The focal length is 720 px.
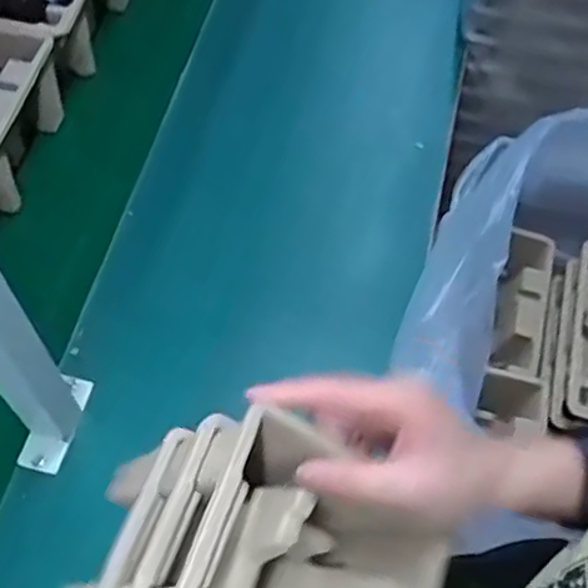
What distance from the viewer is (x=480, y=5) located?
0.92 metres

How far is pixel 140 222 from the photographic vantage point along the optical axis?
3.917 feet

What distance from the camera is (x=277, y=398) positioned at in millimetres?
351

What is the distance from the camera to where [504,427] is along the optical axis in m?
0.80

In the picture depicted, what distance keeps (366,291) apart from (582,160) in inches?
20.39

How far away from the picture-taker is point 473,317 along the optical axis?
2.283 feet

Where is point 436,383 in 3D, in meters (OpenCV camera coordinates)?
(0.142, 0.092, 0.710)

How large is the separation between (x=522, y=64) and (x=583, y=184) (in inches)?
7.85

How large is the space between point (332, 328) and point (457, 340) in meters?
0.62

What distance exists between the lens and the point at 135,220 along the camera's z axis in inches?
46.85

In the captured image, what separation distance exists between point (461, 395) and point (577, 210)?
321mm

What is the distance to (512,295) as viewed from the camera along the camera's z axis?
0.88m

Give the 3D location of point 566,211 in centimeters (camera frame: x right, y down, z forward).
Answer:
(33.4, -9.6, 90.5)

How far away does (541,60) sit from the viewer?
953mm

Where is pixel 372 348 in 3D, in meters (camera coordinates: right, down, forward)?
(0.148, 0.107, 1.345)

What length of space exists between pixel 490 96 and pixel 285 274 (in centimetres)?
44.6

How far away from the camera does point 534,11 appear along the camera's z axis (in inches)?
35.19
